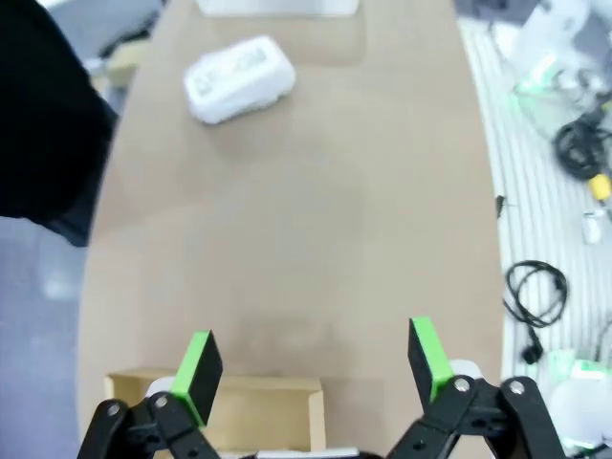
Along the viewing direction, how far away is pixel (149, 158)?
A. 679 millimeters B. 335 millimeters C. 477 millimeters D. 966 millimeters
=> C.
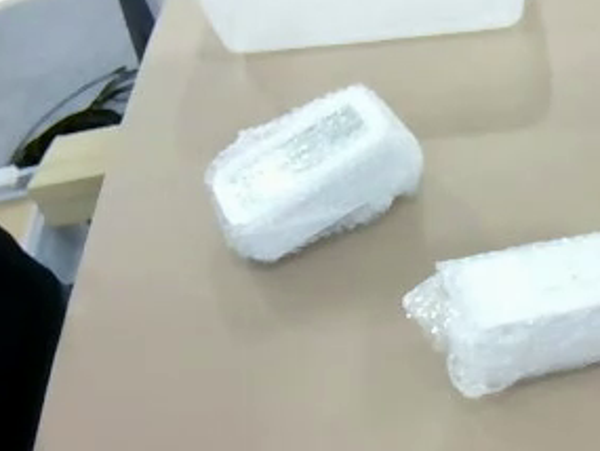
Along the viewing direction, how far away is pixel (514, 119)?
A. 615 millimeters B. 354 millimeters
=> A.
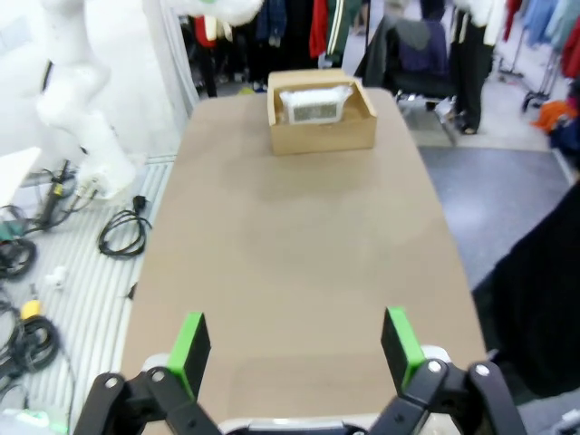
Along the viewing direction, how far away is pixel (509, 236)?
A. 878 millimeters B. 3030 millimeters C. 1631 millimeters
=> C.
